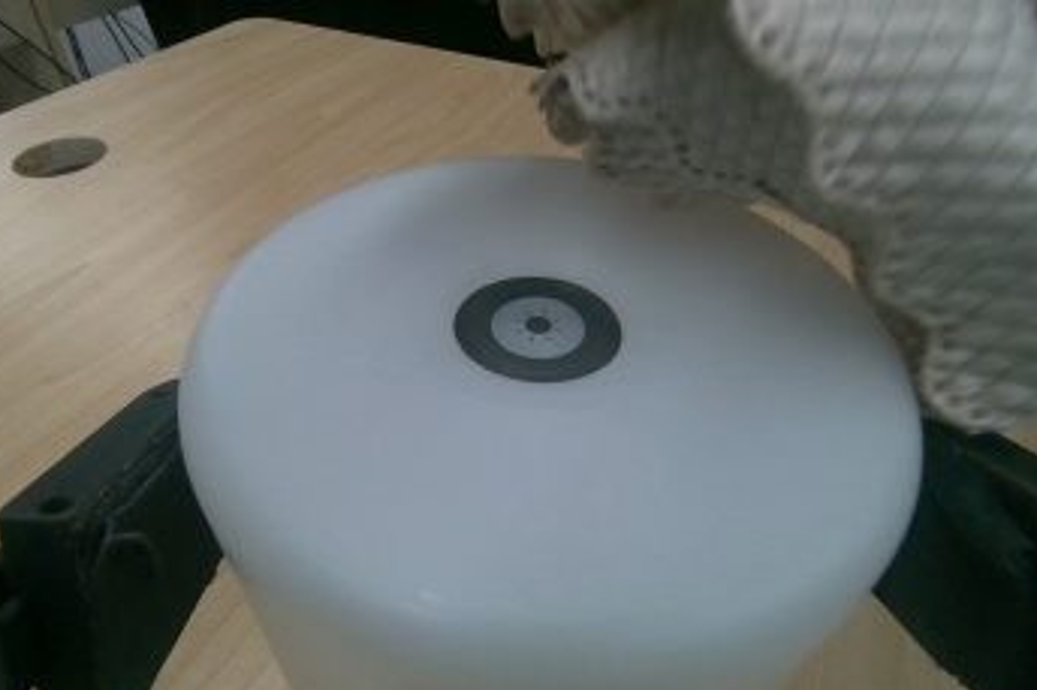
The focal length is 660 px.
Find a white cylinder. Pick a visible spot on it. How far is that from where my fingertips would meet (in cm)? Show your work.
Where the fingertips would meet: at (505, 405), depth: about 11.4 cm
White cylinder: at (562, 534), depth: about 5.3 cm
Ahead = object depth - fingertip depth = 5.3 - 11.4 = -6.1 cm
Right of the fingertips: about 0.0 cm
Down from the fingertips: about 0.7 cm
Distance = sqrt(ahead^2 + right^2 + down^2) = sqrt((-6.1)^2 + 0.0^2 + 0.7^2) = 6.1 cm
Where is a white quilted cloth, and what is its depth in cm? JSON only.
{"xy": [878, 112], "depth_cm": 6.3}
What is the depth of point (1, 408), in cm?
23.0
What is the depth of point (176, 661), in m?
0.167
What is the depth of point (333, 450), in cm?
5.8
